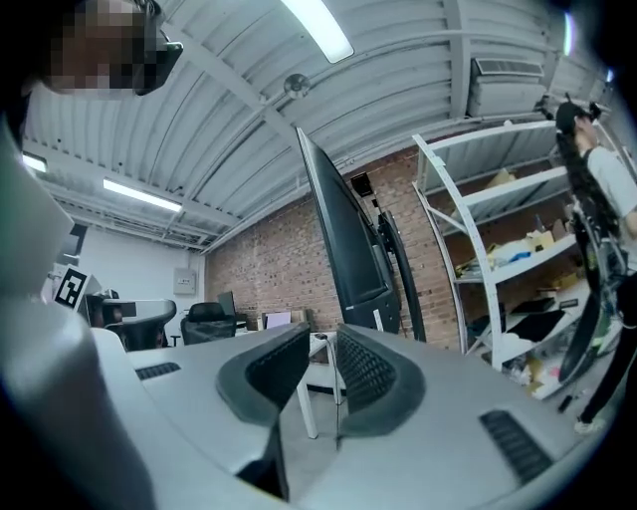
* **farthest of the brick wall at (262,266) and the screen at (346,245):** the brick wall
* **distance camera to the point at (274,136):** 146 cm
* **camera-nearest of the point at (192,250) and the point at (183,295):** the point at (183,295)
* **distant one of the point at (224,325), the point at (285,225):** the point at (285,225)
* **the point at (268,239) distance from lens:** 224 cm
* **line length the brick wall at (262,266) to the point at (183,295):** 269 cm
